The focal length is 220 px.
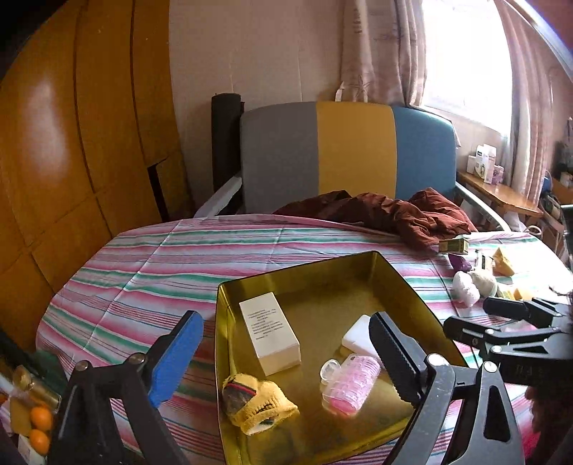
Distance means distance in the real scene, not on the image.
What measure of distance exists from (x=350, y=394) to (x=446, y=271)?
0.35 m

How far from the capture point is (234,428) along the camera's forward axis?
0.17 metres

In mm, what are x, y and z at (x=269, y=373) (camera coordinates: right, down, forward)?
(-20, 157, 249)

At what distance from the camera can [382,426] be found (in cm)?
17.6

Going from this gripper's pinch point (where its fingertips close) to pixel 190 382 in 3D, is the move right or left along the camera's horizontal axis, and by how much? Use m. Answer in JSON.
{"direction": "left", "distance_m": 0.130}

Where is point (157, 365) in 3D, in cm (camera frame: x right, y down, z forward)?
(-5.0, 4.5, 6.6)

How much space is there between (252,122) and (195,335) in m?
1.09

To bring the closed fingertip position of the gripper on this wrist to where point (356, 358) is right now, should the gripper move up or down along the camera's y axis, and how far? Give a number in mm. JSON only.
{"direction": "down", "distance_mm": 91}

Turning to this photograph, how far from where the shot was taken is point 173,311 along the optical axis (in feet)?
1.16

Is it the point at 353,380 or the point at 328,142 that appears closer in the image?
the point at 353,380

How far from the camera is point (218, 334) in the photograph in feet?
0.86

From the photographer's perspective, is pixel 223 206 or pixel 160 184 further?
pixel 160 184

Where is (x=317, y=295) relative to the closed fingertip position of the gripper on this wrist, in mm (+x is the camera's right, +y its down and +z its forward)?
(54, 43, 234)

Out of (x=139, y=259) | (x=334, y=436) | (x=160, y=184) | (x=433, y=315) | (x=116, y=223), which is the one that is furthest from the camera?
(x=160, y=184)

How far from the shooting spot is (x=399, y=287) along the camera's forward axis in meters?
0.31

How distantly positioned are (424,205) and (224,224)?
70.7 cm

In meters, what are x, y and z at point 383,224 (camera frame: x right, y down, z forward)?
(0.235, -0.062, 0.487)

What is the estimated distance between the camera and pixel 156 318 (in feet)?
1.11

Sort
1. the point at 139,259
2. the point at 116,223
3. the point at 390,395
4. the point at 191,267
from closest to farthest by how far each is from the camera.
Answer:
the point at 390,395 < the point at 191,267 < the point at 139,259 < the point at 116,223

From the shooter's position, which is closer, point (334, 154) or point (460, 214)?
point (460, 214)

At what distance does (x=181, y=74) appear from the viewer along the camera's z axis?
37.55 inches

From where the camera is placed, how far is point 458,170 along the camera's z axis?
3.542 ft

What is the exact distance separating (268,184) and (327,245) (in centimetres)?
66.2

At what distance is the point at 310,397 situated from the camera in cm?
22.4

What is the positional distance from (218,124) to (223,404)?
1222mm

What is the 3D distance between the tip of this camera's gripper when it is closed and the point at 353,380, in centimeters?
14.4

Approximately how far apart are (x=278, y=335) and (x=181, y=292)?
247 millimetres
